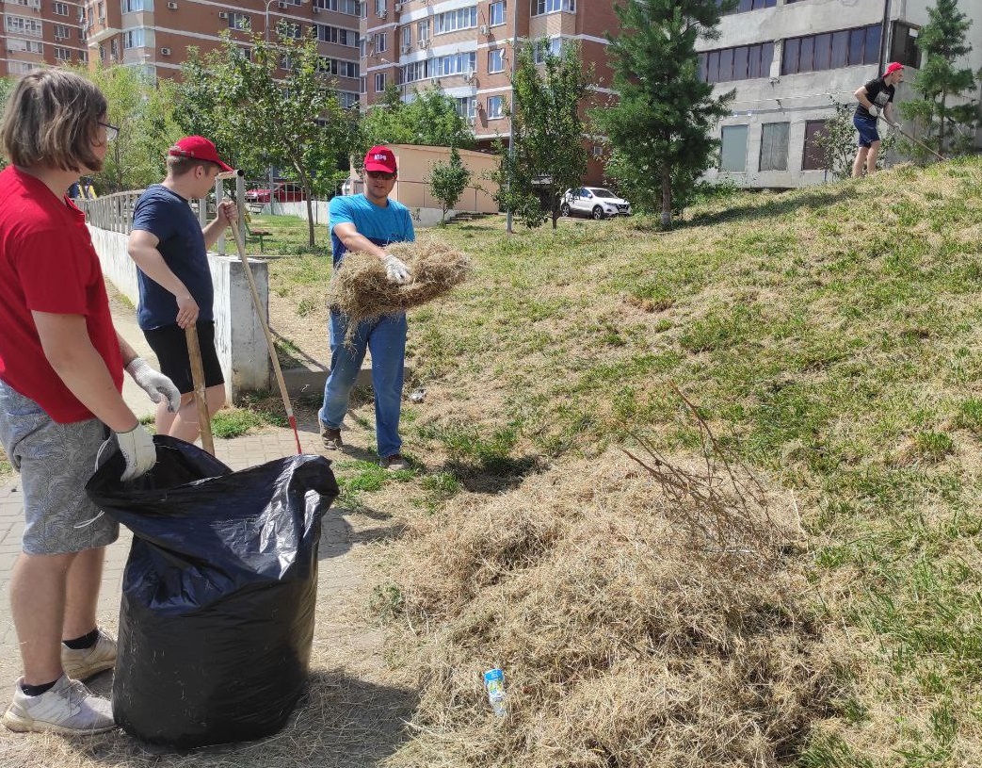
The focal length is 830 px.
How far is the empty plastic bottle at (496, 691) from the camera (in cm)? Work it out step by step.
Endpoints: (492, 668), (497, 716)
Physical span ≈ 16.7 cm
Span in pixels = √((497 - 492)² + (716 - 668)²) = 48 px
Depth = focal length · physical span / span in pixels = 830 · 16.7 / 48 = 288.8 cm
